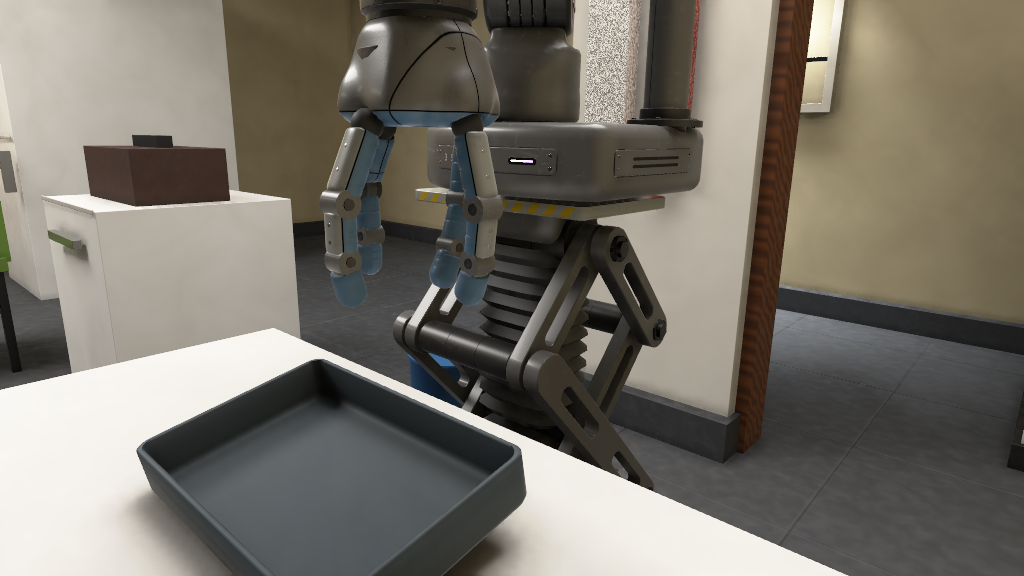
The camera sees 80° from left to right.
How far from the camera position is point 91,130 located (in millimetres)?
3563

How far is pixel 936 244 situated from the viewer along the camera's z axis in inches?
121.00

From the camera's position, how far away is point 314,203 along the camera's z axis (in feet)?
19.58

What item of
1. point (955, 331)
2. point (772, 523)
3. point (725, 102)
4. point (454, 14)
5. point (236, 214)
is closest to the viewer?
point (454, 14)

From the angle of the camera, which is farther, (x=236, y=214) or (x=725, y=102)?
(x=236, y=214)

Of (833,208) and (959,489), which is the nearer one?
(959,489)

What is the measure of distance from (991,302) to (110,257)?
3.70m

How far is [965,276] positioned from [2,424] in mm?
3654

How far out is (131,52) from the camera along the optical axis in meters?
3.65

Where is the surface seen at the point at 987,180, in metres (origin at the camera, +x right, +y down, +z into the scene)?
(2.245, -0.507, 2.897)

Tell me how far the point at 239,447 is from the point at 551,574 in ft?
0.80

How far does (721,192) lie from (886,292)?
2.05 m

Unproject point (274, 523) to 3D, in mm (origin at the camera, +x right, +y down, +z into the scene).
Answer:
(-139, 138, 360)

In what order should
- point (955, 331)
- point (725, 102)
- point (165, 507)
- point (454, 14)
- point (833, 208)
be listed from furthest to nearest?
point (833, 208), point (955, 331), point (725, 102), point (165, 507), point (454, 14)

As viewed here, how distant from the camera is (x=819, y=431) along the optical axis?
2078 mm

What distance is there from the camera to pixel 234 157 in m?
4.20

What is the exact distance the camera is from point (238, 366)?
2.065 feet

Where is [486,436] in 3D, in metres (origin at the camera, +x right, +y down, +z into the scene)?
(-0.015, 0.089, 0.366)

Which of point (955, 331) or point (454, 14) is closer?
point (454, 14)

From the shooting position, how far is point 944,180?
3.01 m

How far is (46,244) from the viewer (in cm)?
349.7

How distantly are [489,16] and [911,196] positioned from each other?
124.15 inches

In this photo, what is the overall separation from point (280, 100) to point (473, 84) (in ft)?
19.22
